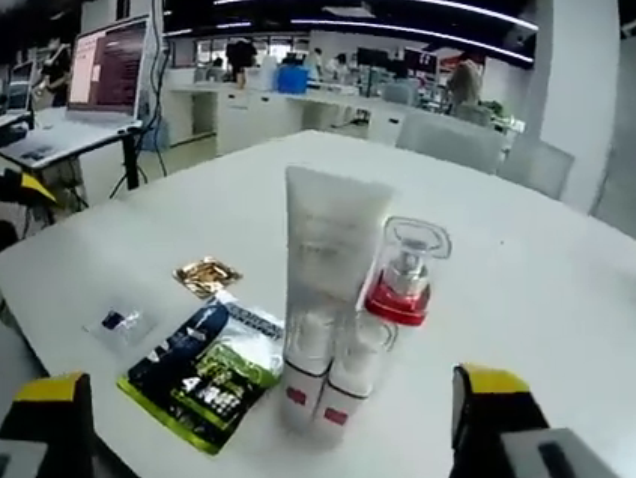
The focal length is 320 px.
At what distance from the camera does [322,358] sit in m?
0.172

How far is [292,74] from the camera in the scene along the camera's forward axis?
8.804 ft

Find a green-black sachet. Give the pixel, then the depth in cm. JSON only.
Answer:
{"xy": [202, 372], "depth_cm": 24.6}

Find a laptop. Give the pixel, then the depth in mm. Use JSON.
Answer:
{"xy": [112, 71], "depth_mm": 514}

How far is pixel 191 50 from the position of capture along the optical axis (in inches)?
176.98

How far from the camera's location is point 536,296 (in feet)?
1.329

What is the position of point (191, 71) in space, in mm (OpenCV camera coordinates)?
(-1458, -2034, 3206)

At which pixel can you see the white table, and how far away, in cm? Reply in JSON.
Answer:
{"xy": [502, 326], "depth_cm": 34.4}

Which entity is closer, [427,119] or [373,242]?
[373,242]

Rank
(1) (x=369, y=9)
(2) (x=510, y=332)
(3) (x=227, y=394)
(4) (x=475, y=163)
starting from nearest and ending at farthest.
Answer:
(3) (x=227, y=394) → (2) (x=510, y=332) → (4) (x=475, y=163) → (1) (x=369, y=9)

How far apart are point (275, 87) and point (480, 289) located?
2.869 m

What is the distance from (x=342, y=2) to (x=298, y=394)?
5839mm

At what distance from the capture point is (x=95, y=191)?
1806mm

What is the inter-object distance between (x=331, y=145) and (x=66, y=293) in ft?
2.917

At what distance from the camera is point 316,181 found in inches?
6.61

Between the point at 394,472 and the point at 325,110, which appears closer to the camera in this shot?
the point at 394,472

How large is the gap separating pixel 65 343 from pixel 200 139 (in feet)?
12.726

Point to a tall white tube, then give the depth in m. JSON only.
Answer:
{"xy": [330, 233], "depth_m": 0.175}

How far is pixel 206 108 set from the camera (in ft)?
11.381

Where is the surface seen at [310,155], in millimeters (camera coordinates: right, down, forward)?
(-19, -238, 887)

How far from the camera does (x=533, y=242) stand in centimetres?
57.1

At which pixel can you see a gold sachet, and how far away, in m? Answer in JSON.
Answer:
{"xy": [203, 275], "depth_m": 0.369}

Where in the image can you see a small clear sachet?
[119, 322]
